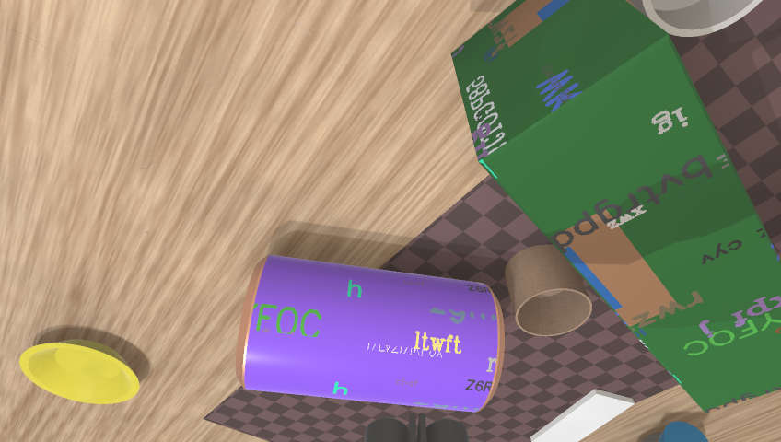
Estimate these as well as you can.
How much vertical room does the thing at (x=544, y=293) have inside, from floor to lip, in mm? 25 millimetres
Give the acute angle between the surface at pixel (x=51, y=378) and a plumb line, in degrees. 48°
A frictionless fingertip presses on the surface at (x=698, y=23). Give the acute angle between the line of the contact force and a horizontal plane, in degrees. 1°
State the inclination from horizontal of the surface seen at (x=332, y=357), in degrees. 31°
